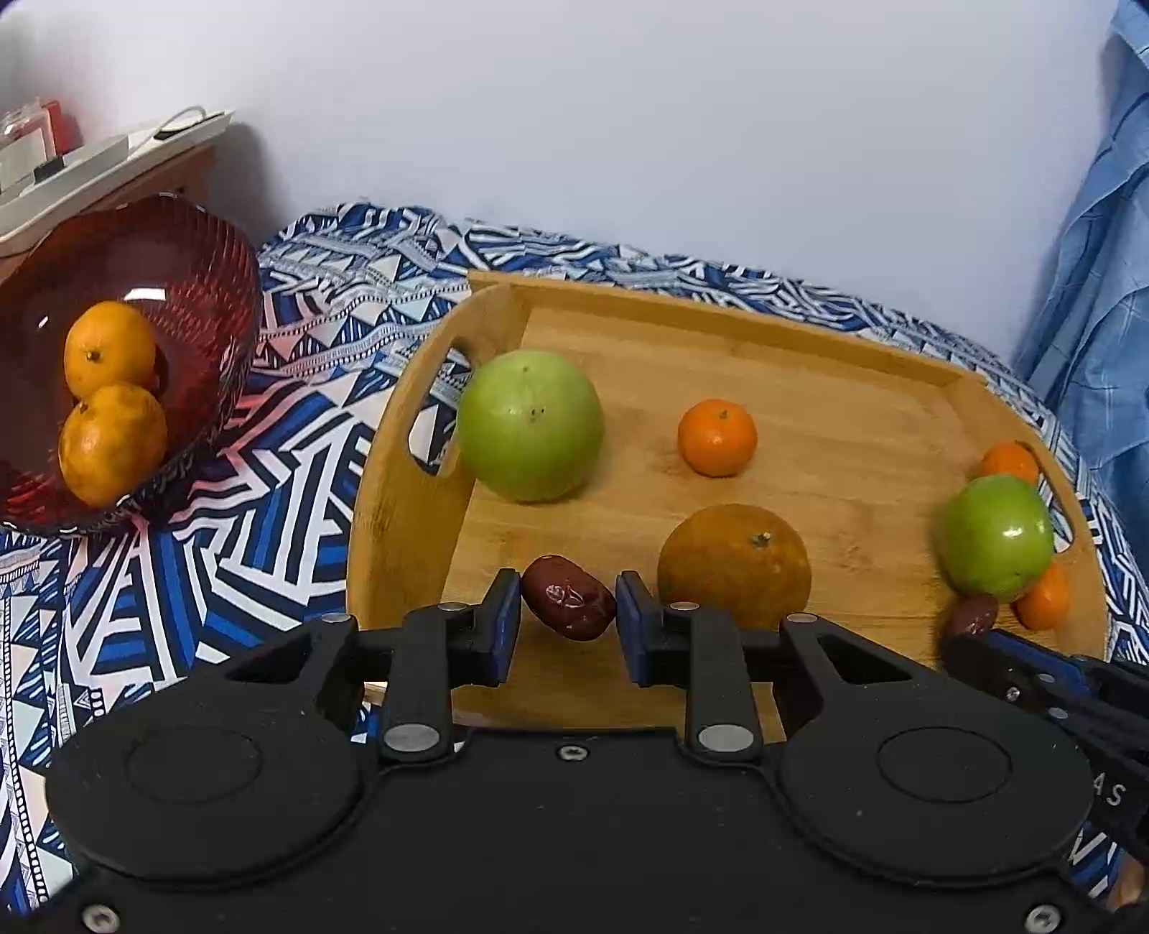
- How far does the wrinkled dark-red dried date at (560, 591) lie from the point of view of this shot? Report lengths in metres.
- Its depth is about 0.168 metres.
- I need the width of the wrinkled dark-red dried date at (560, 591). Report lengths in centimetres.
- 2.2 centimetres or so.
